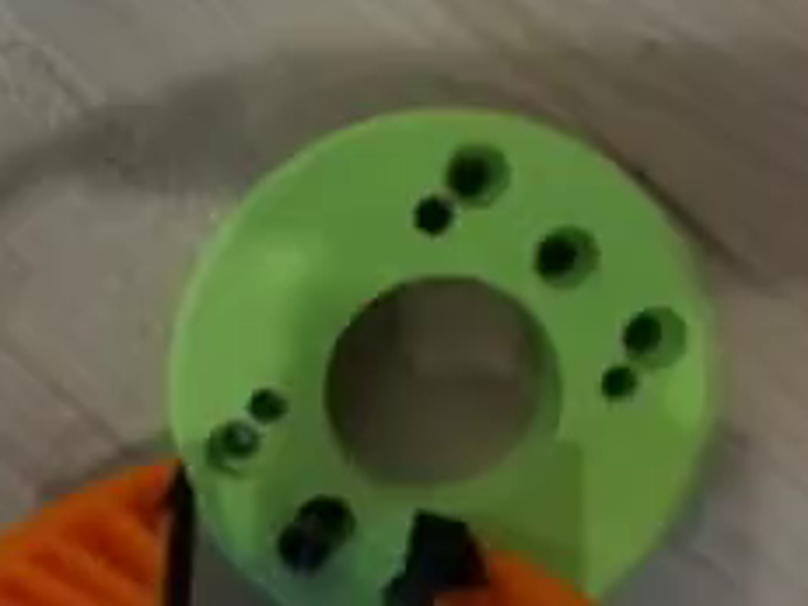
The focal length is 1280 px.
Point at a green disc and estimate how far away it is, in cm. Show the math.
Pixel: (617, 446)
Endpoints: (169, 433), (706, 305)
Size in pixels = sqrt((706 - 169)^2 + (433 - 305)^2) = 552 px
True size ≈ 8.7 cm
Distance from the camera = focal length * true size / size in pixels = 1280 * 8.7 / 552 = 20.2 cm
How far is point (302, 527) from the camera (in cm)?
20.9
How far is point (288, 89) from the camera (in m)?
0.21
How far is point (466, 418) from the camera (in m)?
0.22
